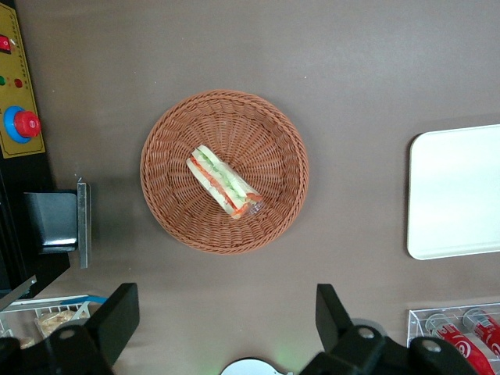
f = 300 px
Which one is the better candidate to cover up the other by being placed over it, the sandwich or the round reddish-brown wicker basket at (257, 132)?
the round reddish-brown wicker basket

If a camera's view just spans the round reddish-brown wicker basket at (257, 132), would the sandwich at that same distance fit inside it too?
yes

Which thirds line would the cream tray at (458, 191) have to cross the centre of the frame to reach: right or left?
left

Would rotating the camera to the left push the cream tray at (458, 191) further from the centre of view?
yes

